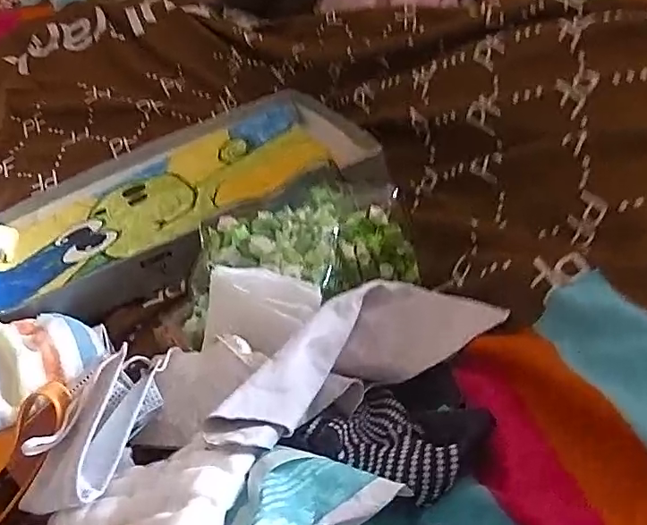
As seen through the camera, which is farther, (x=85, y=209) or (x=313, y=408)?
(x=85, y=209)

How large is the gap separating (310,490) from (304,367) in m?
0.067

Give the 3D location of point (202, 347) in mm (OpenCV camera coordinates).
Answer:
(-66, 47, 359)

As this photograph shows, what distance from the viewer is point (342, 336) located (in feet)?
1.022

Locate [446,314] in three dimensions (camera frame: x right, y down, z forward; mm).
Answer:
(63, 25, 334)

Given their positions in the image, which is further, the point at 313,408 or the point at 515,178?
the point at 515,178

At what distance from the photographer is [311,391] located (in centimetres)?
28.7

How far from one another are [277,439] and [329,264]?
126 mm

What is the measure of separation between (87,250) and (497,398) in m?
0.416

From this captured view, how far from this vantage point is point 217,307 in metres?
0.352

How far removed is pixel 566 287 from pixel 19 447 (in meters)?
0.277

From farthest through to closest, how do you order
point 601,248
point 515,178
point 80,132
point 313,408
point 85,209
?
point 80,132, point 85,209, point 515,178, point 601,248, point 313,408

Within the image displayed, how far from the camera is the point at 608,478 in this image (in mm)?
233

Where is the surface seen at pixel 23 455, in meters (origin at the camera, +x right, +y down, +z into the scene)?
(-0.144, 0.092, 0.287)

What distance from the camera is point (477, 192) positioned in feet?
1.497

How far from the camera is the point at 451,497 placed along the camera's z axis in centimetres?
25.2

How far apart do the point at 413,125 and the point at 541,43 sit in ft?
0.431

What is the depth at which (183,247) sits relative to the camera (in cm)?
45.0

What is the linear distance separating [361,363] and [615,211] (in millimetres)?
164

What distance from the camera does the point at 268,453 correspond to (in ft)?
0.828

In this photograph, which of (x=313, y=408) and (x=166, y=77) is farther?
(x=166, y=77)

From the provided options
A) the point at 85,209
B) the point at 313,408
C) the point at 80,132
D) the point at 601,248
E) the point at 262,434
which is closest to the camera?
the point at 262,434

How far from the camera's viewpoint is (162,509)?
0.758 ft
